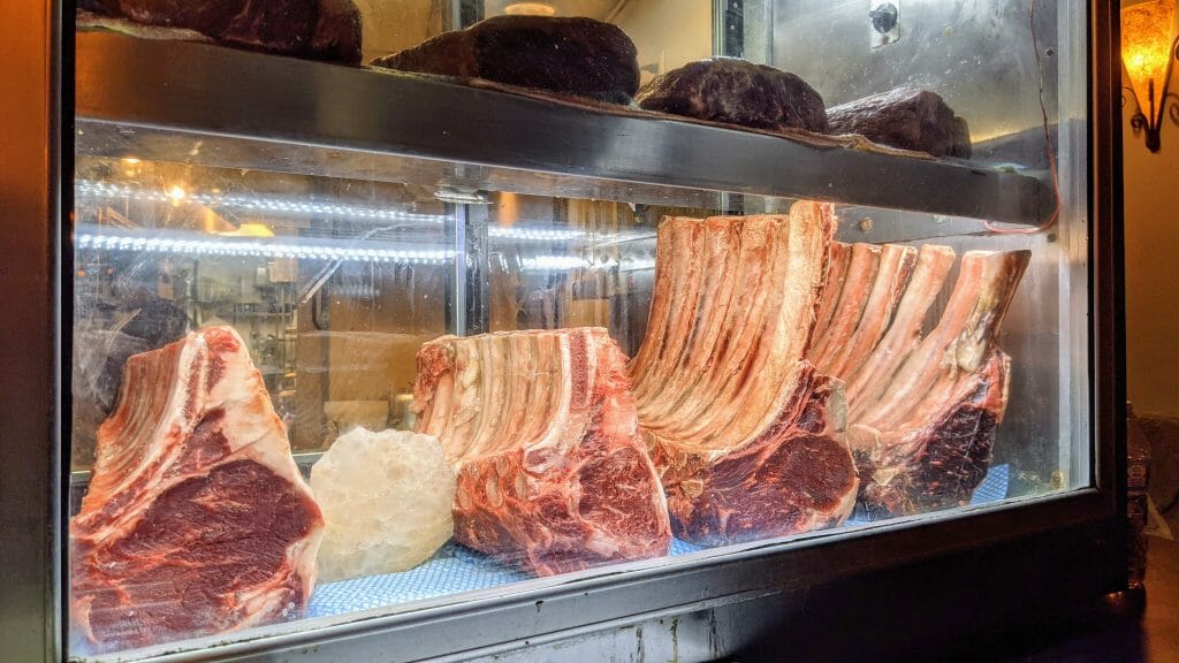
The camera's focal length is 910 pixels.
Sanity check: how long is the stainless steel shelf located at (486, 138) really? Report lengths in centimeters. Approx. 108.6 centimeters.
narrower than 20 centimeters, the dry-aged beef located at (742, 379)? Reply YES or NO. NO.
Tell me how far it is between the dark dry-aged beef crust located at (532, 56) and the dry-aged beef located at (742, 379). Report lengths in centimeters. Approx. 56.2 centimeters.
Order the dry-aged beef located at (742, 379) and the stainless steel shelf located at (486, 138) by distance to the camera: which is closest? The stainless steel shelf.
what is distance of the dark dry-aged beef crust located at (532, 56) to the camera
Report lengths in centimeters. Approx. 113.6 centimeters.
